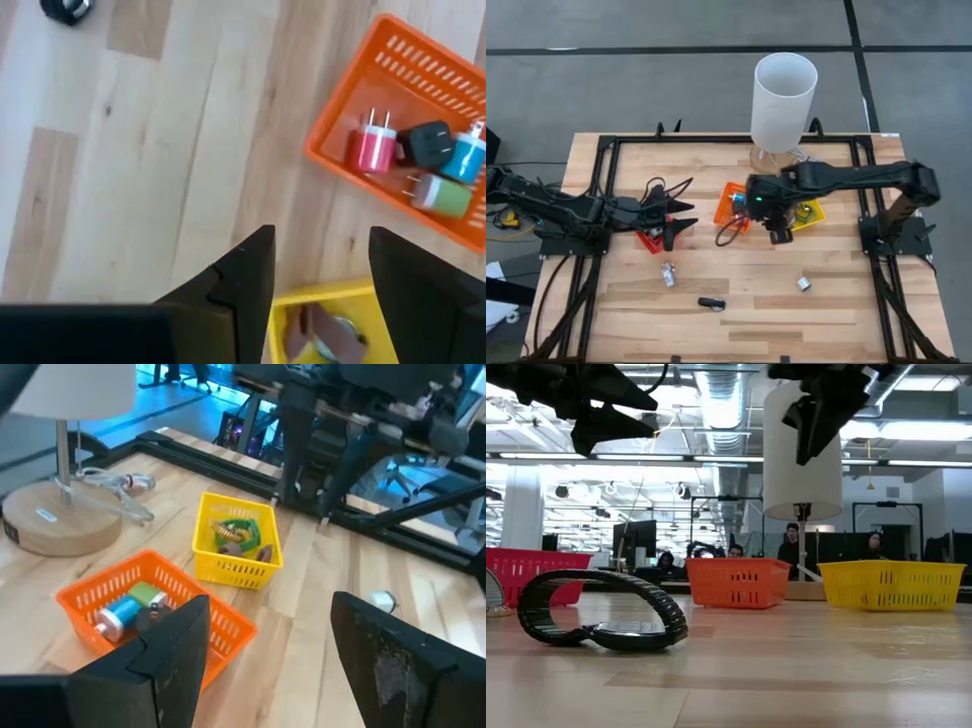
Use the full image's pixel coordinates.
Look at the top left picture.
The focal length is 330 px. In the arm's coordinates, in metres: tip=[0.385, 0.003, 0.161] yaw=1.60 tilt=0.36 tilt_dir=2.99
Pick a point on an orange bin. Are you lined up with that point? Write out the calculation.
Orange bin: pixel (443, 152)
Going straight down, the gripper lands at: (291, 205)
Gap right in the image ≈ 0.112 m
Gap up in the image ≈ 0.043 m
Image right, in the arm's axes = (cos(yaw), sin(yaw)) = (cos(1.60), sin(1.60)) = (-0.029, 1.000)
Image up, in the arm's axes = (-sin(yaw), cos(yaw)) = (-1.000, -0.029)
Move = gap right · image right + gap up · image up = 0.112 · (-0.029, 1.000) + 0.043 · (-1.000, -0.029) = (-0.046, 0.111) m
New position = tip + move = (0.385, 0.003) + (-0.046, 0.111) = (0.339, 0.114) m
Distance to move = √((-0.046)² + 0.111²) = 0.120 m
Lined up (within 0.02 m)? 0.120 ≥ 0.02, so no
